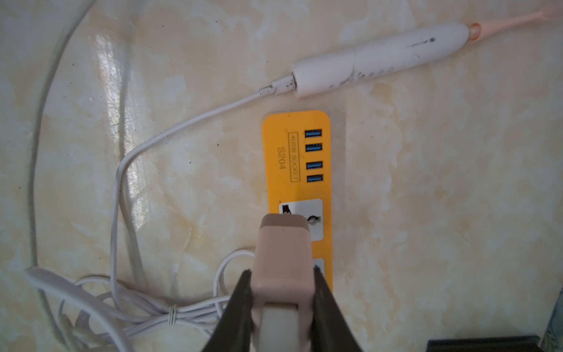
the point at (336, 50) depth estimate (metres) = 0.156
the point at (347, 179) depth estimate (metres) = 0.185
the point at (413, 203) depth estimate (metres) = 0.200
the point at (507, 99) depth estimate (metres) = 0.181
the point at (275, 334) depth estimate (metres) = 0.070
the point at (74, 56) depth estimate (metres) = 0.141
